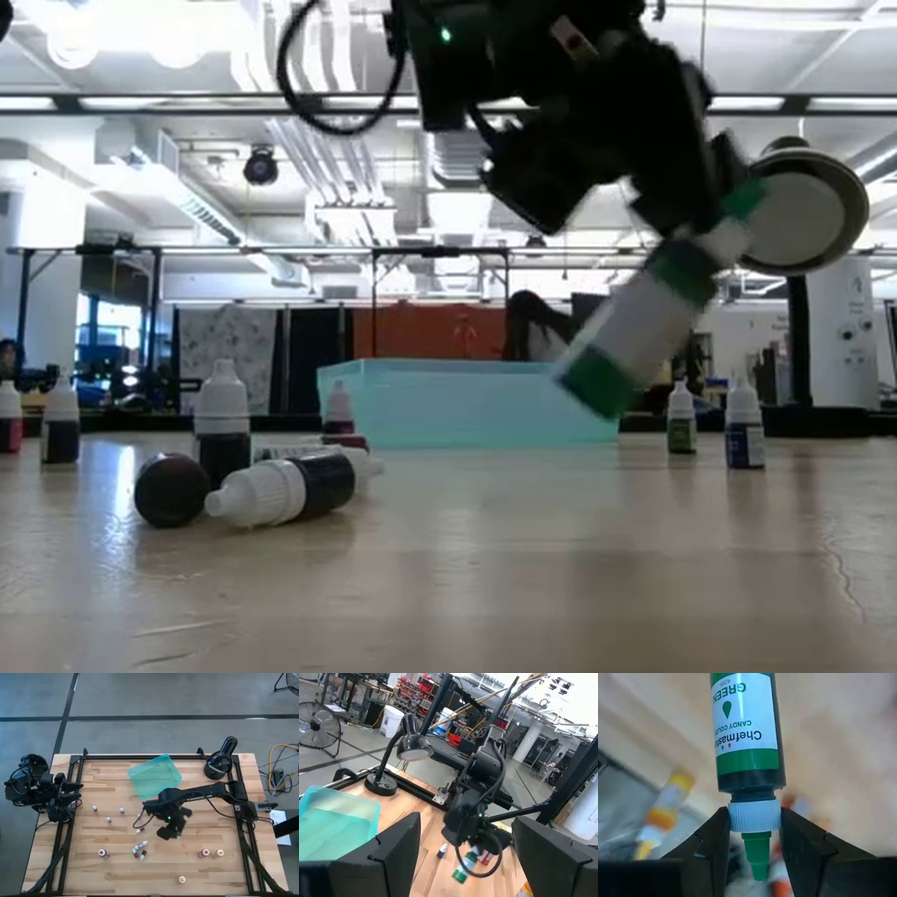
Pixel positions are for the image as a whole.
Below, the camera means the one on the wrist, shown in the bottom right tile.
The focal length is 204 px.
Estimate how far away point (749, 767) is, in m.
0.09
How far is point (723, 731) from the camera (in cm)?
9.5
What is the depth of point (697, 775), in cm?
27.3
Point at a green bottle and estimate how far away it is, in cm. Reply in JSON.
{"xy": [746, 732], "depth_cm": 9.1}
